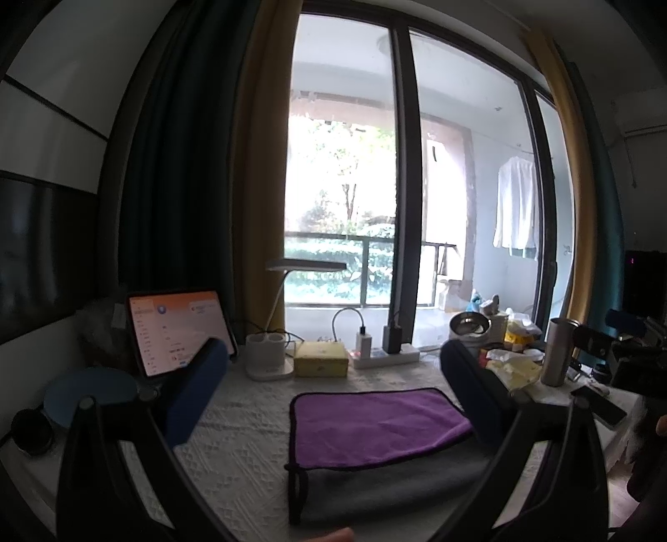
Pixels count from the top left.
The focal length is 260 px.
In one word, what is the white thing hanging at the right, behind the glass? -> Shirt
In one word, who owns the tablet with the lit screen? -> Unknown
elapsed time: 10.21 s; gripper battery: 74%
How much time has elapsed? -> 10.21 s
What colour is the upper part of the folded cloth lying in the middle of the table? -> It is purple.
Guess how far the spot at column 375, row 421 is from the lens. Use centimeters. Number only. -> 36.9
